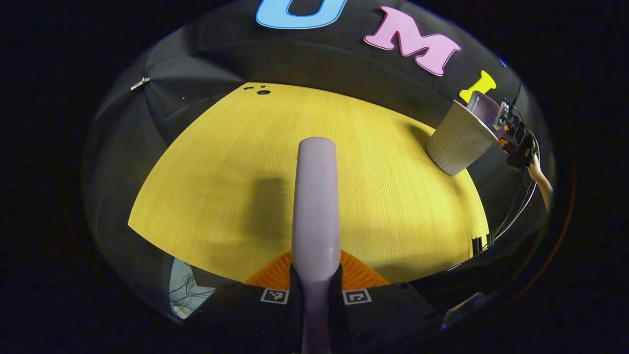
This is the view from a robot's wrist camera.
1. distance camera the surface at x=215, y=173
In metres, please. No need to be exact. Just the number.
0.27
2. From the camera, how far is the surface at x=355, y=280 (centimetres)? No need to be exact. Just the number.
8
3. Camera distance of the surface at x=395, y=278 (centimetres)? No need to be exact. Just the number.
20
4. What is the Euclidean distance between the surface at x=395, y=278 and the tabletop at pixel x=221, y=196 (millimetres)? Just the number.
362
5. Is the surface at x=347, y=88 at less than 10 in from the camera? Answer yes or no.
No.
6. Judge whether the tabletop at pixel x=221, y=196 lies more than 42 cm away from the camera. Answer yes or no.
No.
